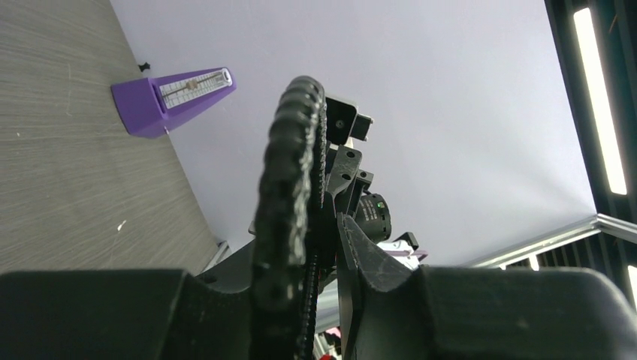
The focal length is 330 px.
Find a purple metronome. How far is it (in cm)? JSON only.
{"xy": [158, 103], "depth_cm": 57.1}
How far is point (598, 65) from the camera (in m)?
1.966
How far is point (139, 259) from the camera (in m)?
0.473
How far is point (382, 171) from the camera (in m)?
0.806
